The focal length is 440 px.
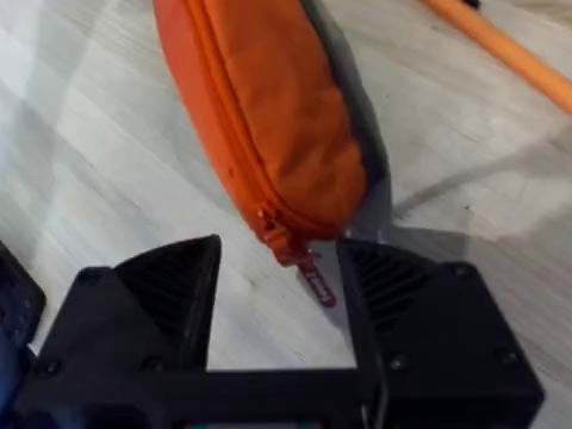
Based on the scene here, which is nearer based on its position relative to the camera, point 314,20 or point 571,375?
point 571,375

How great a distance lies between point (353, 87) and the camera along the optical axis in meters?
0.25

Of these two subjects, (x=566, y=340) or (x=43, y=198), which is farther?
(x=43, y=198)

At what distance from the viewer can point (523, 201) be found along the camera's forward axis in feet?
0.71

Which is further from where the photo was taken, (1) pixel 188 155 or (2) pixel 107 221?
(2) pixel 107 221

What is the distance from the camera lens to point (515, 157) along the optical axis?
0.21 metres

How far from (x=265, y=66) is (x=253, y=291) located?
0.16m

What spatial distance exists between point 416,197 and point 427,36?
0.277ft

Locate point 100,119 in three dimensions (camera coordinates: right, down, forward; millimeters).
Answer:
(-154, -79, 357)

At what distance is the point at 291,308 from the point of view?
0.29 meters

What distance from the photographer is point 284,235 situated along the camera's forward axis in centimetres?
18.9

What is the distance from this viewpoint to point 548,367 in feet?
0.71

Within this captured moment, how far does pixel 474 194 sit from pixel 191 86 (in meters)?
0.15

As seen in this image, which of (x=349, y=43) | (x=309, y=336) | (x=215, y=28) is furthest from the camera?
(x=309, y=336)

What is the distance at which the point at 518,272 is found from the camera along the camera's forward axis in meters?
0.22

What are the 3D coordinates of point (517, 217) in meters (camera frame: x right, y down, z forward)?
(0.113, 0.001, 0.217)

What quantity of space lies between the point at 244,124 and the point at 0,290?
0.41 m

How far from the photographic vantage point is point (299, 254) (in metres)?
0.20

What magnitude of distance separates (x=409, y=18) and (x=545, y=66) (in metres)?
0.07

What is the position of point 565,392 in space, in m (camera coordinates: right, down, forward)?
(0.135, 0.086, 0.216)

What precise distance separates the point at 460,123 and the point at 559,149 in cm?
4.5

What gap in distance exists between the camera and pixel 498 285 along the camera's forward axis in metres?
0.23

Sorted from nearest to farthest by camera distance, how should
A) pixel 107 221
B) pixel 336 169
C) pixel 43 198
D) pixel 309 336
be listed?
pixel 336 169
pixel 309 336
pixel 107 221
pixel 43 198
